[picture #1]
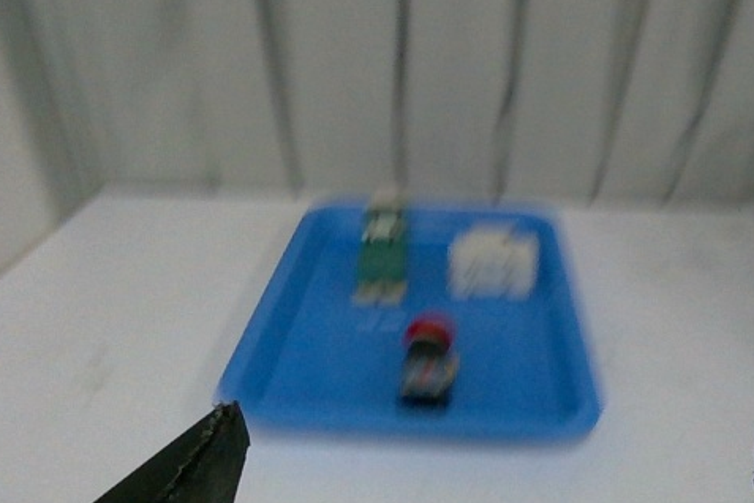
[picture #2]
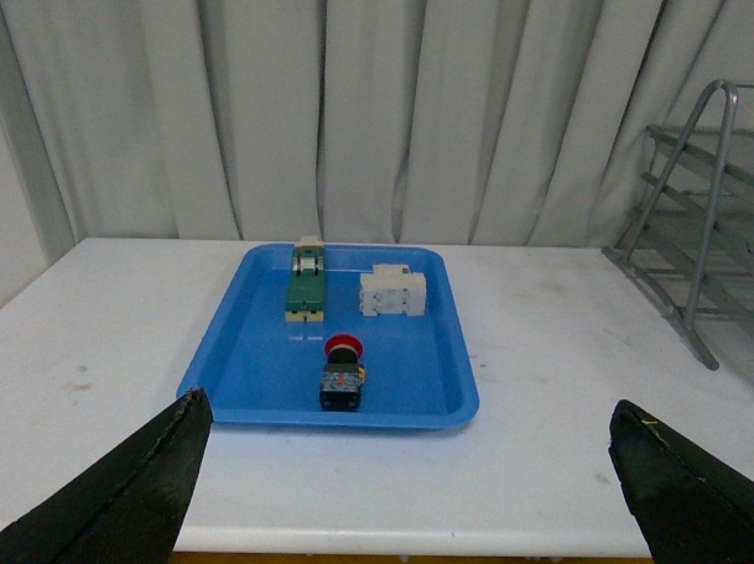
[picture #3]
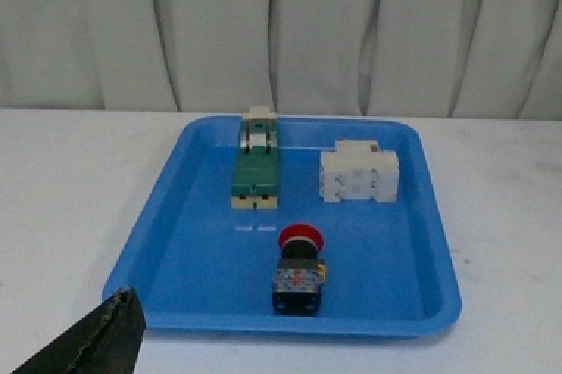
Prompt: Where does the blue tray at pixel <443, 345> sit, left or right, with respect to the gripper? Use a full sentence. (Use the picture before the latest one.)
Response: Measured against the claw, the blue tray at pixel <443, 345> lies right.

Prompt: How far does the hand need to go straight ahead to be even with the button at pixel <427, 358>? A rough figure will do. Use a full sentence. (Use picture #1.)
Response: The forward offset of the button at pixel <427, 358> from the gripper's fingertips along the tool axis is 289 mm.

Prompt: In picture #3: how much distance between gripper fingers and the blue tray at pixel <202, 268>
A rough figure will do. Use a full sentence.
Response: The Euclidean distance from the gripper fingertips to the blue tray at pixel <202, 268> is 419 mm.

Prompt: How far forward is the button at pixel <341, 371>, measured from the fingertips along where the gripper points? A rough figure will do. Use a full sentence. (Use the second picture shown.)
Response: The axial distance from the jaws to the button at pixel <341, 371> is 281 mm.

